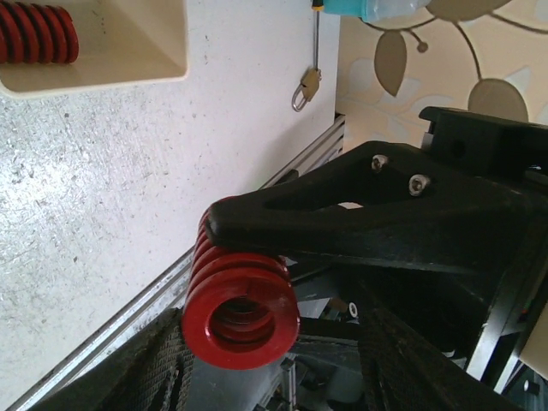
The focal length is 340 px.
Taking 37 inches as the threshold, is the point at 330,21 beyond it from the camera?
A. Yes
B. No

B.

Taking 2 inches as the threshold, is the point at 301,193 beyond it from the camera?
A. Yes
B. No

A.

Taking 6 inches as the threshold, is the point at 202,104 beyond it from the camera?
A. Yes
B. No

A.

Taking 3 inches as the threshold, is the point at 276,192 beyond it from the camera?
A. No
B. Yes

B.

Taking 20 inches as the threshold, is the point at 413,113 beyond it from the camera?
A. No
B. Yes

B.

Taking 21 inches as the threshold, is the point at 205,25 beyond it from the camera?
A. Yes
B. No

B.

